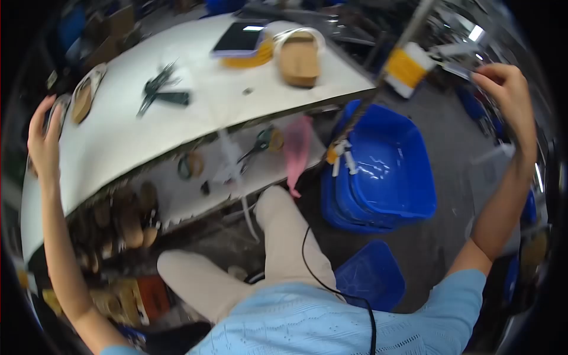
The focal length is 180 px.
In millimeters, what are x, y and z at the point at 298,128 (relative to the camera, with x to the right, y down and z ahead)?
(63, -216, 704)

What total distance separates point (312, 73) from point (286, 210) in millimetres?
385

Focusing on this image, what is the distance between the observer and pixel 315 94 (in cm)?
28.2

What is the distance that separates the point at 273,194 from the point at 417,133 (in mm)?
886

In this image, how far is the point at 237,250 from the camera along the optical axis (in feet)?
3.17

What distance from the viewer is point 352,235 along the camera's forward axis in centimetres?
108.2

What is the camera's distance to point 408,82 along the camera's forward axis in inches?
9.66

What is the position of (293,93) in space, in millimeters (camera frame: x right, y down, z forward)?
(19, -147, 278)

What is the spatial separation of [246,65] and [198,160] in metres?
0.45

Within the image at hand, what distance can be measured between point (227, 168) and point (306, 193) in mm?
483

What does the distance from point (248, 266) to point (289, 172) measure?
2.175ft

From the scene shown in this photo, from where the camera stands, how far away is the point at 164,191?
0.58 m

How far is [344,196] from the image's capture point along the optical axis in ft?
2.37

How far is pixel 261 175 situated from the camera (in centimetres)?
65.1

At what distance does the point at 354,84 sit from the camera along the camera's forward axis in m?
0.29

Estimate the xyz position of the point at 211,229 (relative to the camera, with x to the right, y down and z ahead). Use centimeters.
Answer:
(-39.0, 25.9, 93.2)

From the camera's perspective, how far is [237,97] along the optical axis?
258 mm
